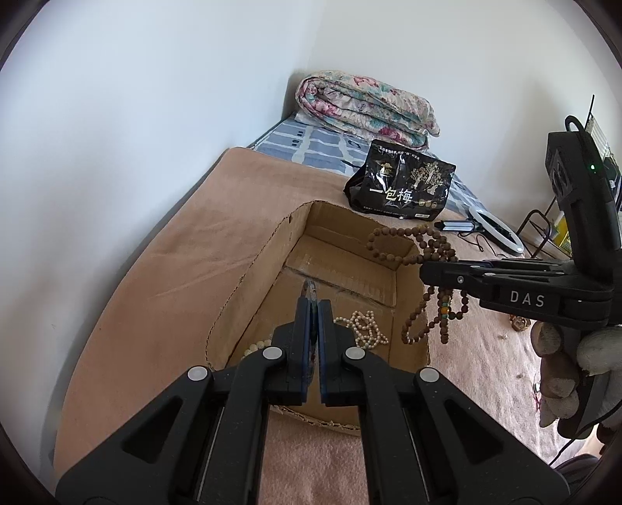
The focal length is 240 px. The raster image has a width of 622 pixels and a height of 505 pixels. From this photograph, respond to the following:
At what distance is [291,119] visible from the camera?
108.6 centimetres

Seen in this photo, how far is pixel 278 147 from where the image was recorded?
2.338 ft

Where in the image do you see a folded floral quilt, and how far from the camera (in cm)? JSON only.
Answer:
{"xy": [365, 105], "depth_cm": 99.2}

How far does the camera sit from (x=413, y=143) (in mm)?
1087

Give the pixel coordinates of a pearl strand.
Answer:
[363, 324]

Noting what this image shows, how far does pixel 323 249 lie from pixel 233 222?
14.2 cm

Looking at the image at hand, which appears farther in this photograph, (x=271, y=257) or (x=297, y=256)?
(x=297, y=256)

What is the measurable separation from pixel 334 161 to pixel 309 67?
3.456 ft

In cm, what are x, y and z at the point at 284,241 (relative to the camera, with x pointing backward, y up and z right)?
(-29.2, 0.5, -3.3)

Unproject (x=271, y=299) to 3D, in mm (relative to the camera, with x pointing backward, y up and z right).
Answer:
(-264, -61, -46)

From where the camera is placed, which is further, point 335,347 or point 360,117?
point 360,117

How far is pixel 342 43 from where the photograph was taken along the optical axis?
112.3 centimetres

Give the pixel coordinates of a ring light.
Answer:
[495,228]

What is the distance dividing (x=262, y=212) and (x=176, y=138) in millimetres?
190

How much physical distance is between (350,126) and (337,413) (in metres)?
1.152

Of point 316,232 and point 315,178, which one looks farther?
point 315,178

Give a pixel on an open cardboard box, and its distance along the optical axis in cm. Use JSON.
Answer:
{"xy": [253, 267], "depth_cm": 21.7}

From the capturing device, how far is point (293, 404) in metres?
0.067

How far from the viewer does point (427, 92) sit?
126.1 cm

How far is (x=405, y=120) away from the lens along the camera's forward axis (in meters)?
1.008

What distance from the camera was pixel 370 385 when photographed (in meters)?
0.064
